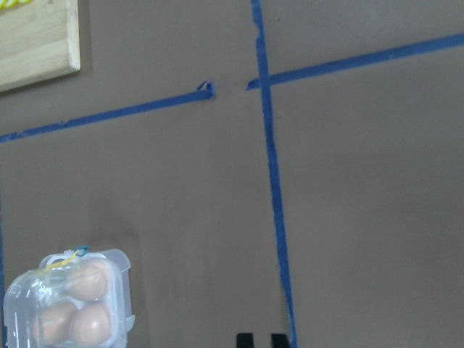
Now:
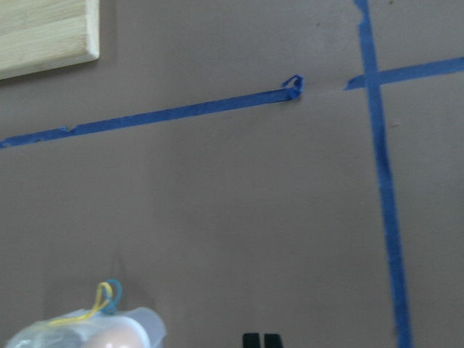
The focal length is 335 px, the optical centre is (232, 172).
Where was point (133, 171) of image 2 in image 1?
[106, 154]
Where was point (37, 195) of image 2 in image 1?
[45, 172]
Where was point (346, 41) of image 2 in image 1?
[247, 52]
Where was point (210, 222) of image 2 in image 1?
[157, 189]
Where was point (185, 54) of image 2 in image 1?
[138, 64]
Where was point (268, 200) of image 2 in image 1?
[194, 173]
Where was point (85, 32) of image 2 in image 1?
[67, 52]
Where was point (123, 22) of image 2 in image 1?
[95, 41]
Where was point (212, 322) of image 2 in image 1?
[159, 259]
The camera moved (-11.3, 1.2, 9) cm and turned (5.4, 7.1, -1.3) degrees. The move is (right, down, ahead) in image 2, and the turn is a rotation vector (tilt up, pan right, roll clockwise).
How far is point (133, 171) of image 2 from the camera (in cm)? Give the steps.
In image 1: (106, 154)
Lens distortion: small
Without the rotation = (106, 154) rotated by (-5.4, -7.1, 1.3) degrees = (56, 182)
Disparity in x = 56 - 133 = -77 px
Pixels from centre = 56 - 232 = -176 px
Depth = (focal length × move right - pixels from centre × move ahead) / disparity = (335 × (-11.3) - (-176) × 9) / (-77) = (-3785.5 - (-1584)) / (-77) = -2201.5 / (-77) = 28.6 cm
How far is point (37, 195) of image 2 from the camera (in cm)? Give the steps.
In image 1: (45, 172)
Lens distortion: small
Without the rotation = (45, 172) rotated by (-5.4, -7.1, 1.3) degrees = (-15, 200)
Disparity in x = -15 - 37 = -52 px
Pixels from centre = -15 - 232 = -247 px
Depth = (focal length × move right - pixels from centre × move ahead) / disparity = (335 × (-11.3) - (-247) × 9) / (-52) = (-3785.5 - (-2223)) / (-52) = -1562.5 / (-52) = 30.0 cm
